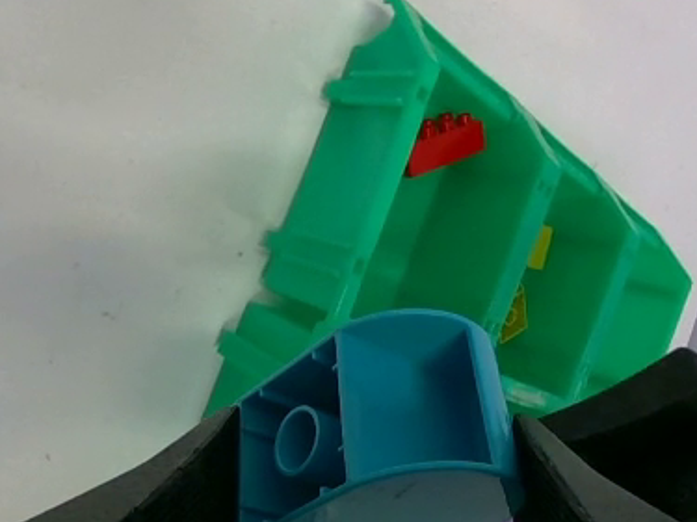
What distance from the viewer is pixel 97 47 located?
341 mm

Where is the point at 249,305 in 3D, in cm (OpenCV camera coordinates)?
(-5.5, 2.6, 41.8)

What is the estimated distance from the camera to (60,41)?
33.2 cm

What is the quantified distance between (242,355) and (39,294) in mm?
104

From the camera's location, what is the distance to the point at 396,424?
0.12m

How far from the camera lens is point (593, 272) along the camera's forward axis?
515mm

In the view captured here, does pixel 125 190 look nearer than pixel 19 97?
No

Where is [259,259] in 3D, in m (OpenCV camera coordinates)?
(-0.050, 0.000, 0.418)

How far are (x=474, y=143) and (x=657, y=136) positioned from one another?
10.99 inches

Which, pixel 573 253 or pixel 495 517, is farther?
pixel 573 253

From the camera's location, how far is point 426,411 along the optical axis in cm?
12.7

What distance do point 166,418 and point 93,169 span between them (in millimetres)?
140

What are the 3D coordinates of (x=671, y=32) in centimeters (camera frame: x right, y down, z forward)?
(27.7, -19.5, 62.0)

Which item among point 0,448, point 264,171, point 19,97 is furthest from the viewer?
point 264,171

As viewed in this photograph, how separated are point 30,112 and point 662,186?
552 millimetres

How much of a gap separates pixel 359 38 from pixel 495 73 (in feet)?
0.39

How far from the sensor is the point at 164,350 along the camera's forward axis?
39.4cm

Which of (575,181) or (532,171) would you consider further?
(575,181)

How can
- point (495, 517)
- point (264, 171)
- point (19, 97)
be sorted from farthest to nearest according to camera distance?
point (264, 171) > point (19, 97) > point (495, 517)

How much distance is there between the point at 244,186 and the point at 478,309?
0.15m

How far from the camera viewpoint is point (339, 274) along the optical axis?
13.97 inches

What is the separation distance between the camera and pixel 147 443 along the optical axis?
40.0cm

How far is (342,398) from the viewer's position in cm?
12.4
